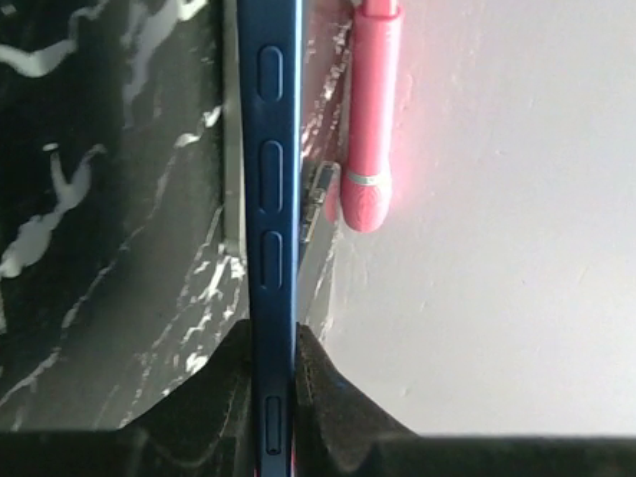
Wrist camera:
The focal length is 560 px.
Relative to the camera, the pink cylinder at (371, 92) sits at a depth of 0.410 m.
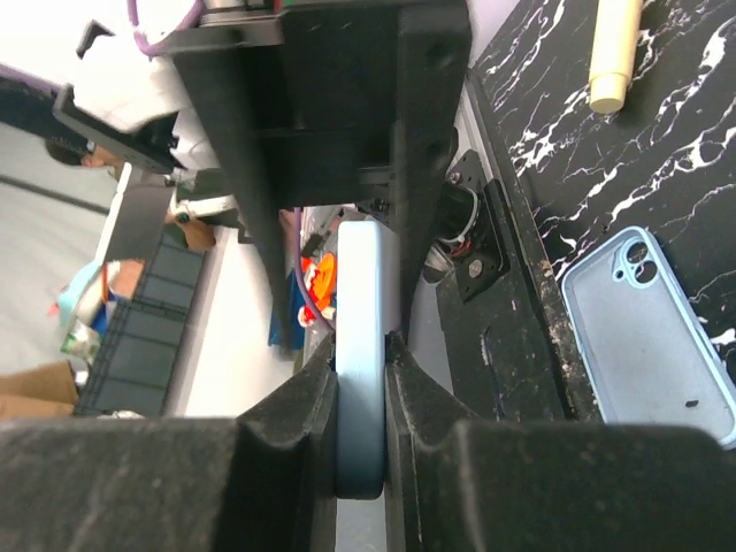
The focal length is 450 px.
Relative to the camera, the phone at (366, 345) sits at a depth of 0.108 m.
